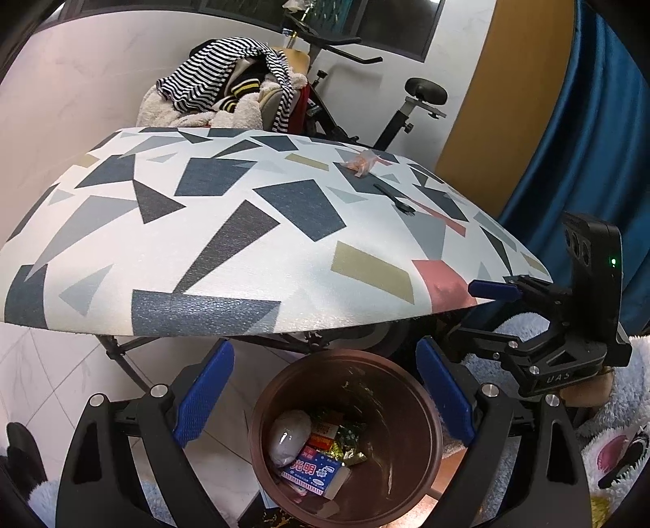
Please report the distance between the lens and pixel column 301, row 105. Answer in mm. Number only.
891
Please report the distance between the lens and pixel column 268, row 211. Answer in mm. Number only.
273
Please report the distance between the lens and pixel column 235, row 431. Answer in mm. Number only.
478
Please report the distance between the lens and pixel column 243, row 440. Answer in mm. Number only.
466
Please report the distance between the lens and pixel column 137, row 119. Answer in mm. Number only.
656
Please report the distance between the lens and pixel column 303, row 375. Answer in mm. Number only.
330
